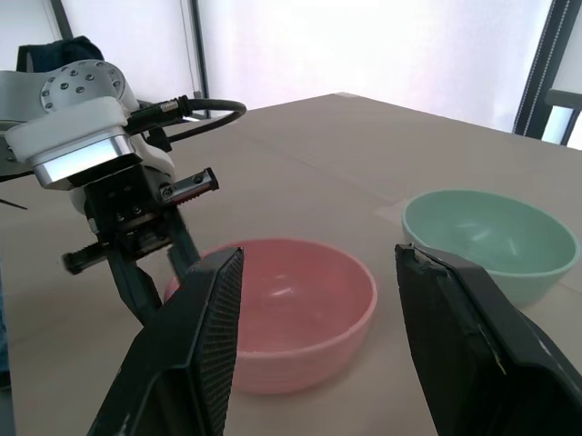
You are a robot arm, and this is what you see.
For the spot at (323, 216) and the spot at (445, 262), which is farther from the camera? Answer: When the spot at (323, 216) and the spot at (445, 262) are compared by camera distance, the farther is the spot at (323, 216).
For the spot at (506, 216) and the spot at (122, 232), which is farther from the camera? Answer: When the spot at (506, 216) and the spot at (122, 232) are compared by camera distance, the farther is the spot at (506, 216).
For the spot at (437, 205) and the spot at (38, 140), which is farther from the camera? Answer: When the spot at (437, 205) and the spot at (38, 140) are compared by camera distance, the farther is the spot at (437, 205).
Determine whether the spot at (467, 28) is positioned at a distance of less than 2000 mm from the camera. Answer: yep
